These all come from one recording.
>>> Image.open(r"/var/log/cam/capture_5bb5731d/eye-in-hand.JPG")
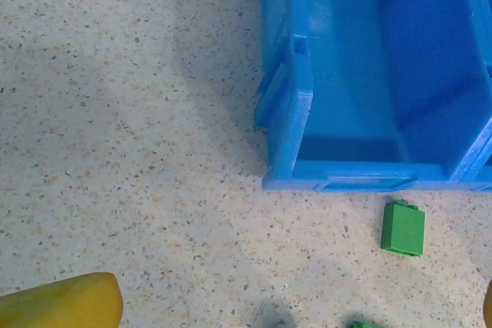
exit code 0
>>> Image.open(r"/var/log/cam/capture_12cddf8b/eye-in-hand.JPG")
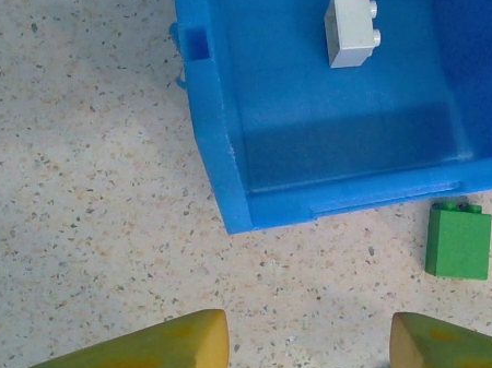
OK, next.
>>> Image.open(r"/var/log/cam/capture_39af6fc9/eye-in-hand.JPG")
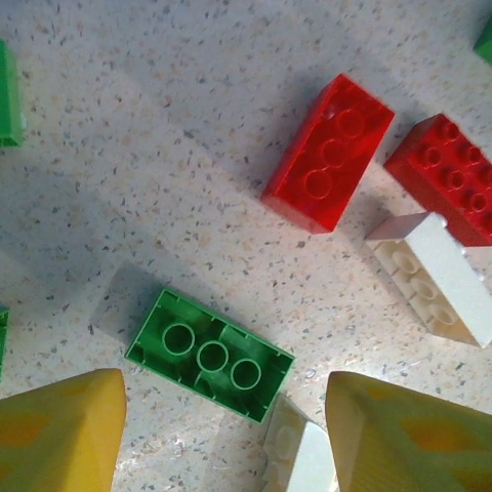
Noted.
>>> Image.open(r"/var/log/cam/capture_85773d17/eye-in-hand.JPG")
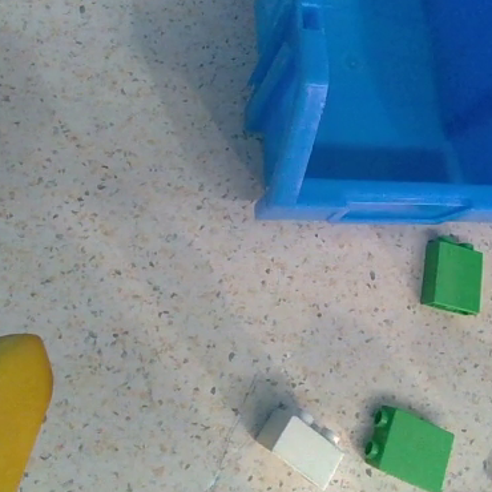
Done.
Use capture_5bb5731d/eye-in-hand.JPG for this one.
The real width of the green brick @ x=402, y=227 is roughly 4 centimeters.
